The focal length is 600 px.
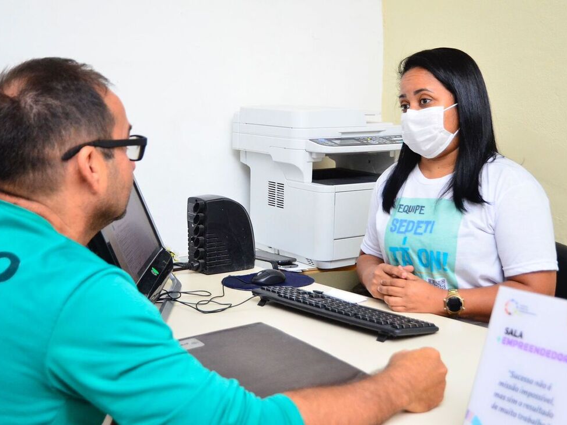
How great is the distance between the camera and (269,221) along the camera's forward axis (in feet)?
8.29

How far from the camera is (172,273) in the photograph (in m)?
1.91

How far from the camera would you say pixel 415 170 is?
1870 mm

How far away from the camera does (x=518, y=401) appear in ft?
2.55

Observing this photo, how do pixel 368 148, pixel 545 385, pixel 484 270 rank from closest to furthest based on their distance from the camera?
pixel 545 385 < pixel 484 270 < pixel 368 148

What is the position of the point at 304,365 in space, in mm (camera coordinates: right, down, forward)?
(38, 284, 1103)

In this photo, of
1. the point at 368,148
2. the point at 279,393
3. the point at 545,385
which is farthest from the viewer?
the point at 368,148

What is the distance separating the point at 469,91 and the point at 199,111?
4.01ft

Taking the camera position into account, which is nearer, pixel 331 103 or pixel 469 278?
pixel 469 278

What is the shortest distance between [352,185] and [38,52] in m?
1.26

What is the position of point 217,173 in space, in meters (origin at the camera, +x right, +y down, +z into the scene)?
(-0.29, -0.17, 2.65)

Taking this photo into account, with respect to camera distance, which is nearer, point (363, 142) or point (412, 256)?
point (412, 256)

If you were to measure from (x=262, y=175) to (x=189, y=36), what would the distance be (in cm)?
65

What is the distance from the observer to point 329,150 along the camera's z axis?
227 cm

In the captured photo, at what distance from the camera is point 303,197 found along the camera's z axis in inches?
91.9

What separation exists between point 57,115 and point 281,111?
62.1 inches

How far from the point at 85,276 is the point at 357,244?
171 centimetres

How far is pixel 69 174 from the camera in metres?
0.84

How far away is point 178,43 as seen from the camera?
8.03 ft

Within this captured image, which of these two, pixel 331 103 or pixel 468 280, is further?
pixel 331 103

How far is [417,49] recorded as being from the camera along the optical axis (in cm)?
294

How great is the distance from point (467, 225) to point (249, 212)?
4.10 feet

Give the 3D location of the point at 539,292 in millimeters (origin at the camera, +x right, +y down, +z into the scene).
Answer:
(667, 209, 1548)
